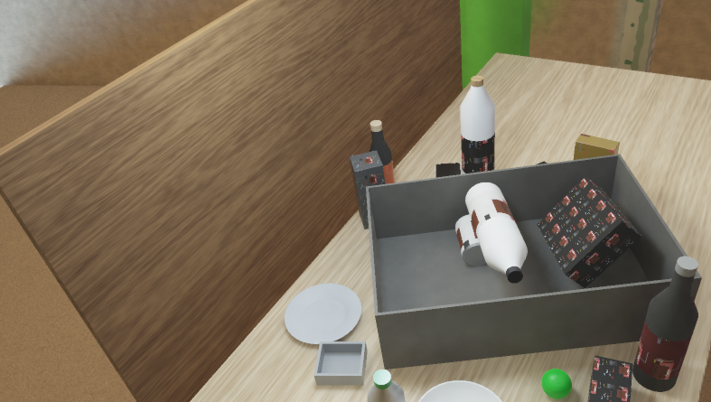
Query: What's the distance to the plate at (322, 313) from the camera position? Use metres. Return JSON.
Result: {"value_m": 1.36}
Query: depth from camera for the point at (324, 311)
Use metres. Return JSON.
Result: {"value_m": 1.36}
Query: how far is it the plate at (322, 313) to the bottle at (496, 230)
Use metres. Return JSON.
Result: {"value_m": 0.43}
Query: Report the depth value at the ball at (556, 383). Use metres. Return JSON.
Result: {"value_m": 1.09}
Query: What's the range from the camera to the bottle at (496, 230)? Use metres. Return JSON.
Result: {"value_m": 1.23}
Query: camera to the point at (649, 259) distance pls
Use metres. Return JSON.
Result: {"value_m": 1.28}
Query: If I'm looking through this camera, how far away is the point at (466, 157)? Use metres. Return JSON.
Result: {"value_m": 1.59}
